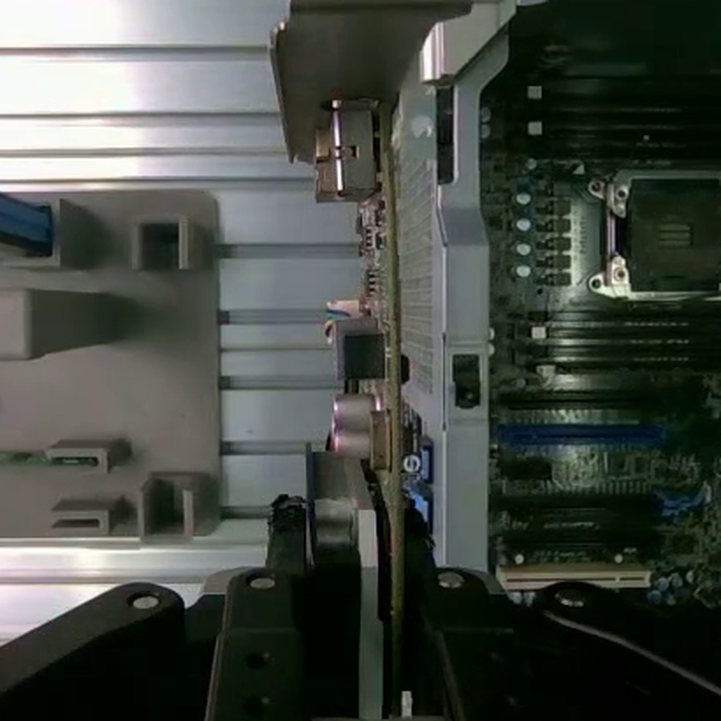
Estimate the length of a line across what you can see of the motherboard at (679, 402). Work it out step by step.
Real size: about 30.5 cm
Edges: (679, 80), (679, 602)
Size in pixels = 602 - 80 = 522 px
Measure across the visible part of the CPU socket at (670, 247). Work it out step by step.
Real size: about 7.5 cm
Edges: (670, 169), (670, 299)
Size in pixels = 299 - 169 = 130 px
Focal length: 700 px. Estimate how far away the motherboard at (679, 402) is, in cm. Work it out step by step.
Depth = focal length * real size / size in pixels = 700 * 30.5 / 522 = 40.9 cm
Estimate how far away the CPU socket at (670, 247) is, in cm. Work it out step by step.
Depth = focal length * real size / size in pixels = 700 * 7.5 / 130 = 40.4 cm
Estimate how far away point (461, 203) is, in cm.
26.5
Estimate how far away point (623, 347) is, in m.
0.40
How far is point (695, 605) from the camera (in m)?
0.40
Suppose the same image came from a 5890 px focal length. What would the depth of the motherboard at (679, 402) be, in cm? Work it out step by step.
Depth = focal length * real size / size in pixels = 5890 * 30.5 / 522 = 344.1 cm
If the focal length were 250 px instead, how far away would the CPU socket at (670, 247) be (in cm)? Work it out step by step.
Depth = focal length * real size / size in pixels = 250 * 7.5 / 130 = 14.4 cm
